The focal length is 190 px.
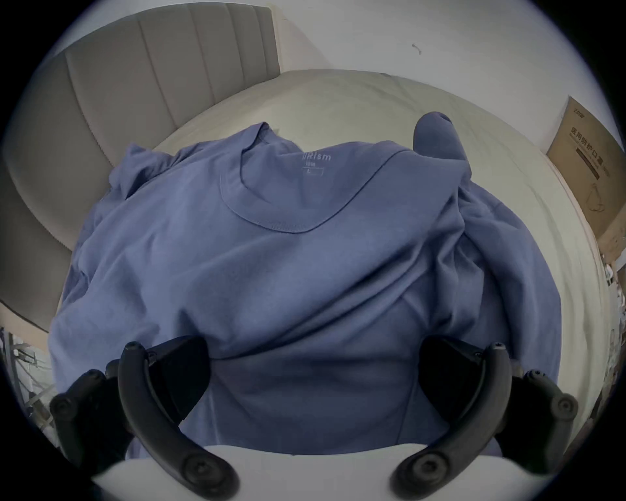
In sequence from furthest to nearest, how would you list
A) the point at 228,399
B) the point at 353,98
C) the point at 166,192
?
the point at 353,98
the point at 166,192
the point at 228,399

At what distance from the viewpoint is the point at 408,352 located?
0.231 feet

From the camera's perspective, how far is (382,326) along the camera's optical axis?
0.248 ft

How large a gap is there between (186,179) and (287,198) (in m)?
0.100

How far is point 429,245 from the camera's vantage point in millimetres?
84

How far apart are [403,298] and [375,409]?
0.054m

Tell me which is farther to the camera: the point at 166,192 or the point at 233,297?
the point at 166,192

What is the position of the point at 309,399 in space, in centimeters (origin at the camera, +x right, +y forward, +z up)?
(-0.1, 6.4, -6.4)

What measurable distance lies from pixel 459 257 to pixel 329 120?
20.6 centimetres

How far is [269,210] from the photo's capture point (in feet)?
0.337

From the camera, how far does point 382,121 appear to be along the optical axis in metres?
0.188

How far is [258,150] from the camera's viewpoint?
0.444ft

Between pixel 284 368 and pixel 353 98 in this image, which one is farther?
pixel 353 98

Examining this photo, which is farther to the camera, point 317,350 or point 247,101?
point 247,101

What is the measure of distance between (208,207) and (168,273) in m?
0.051

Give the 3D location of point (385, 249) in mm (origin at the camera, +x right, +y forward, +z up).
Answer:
(32, 79, 1)

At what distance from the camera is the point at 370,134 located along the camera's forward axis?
16.8cm

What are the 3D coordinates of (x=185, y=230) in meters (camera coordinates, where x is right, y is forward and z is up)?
(-0.086, 0.105, 0.014)

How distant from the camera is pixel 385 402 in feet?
0.198

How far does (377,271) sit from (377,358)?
4.0 cm

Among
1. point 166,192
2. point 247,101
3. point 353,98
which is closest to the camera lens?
point 166,192

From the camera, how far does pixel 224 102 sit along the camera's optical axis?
0.325 metres

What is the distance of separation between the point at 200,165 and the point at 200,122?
24.7 centimetres
